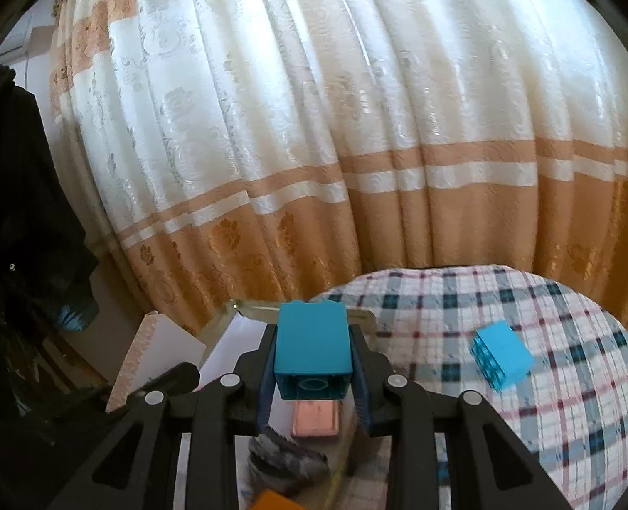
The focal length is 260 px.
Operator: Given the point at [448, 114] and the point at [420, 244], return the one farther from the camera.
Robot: The point at [420, 244].
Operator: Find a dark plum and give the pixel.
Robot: The camera can't see the dark plum from here.
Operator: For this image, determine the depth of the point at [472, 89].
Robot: About 256 millimetres.
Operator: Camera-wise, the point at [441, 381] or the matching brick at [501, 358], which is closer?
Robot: The matching brick at [501, 358].
